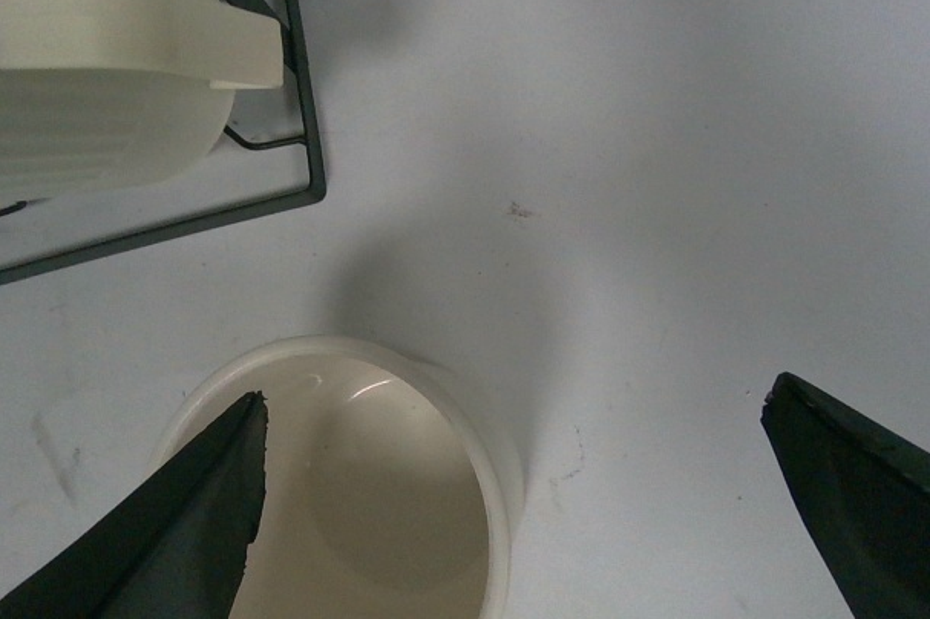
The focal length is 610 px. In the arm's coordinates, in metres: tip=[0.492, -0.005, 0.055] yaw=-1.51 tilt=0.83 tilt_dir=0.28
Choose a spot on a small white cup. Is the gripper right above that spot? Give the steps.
Small white cup: pixel (397, 492)
Going straight down, the gripper lands at: (540, 417)
Error right in the picture ≈ -0.056 m
Error up in the picture ≈ -0.029 m
Picture right, in the arm's axes = (cos(yaw), sin(yaw)) = (cos(-1.51), sin(-1.51)) = (0.061, -0.998)
Picture up, in the arm's axes = (-sin(yaw), cos(yaw)) = (0.998, 0.061)
Move = error right × picture right + error up × picture up = -0.056 × (0.061, -0.998) + (-0.029) × (0.998, 0.061) = (-0.032, 0.054) m
New position = tip + move = (0.492, -0.005) + (-0.032, 0.054) = (0.460, 0.049) m
Length of the move = √((-0.032)² + 0.054²) = 0.063 m
Lined up (within 0.02 m)? 0.063 ≥ 0.02, so no
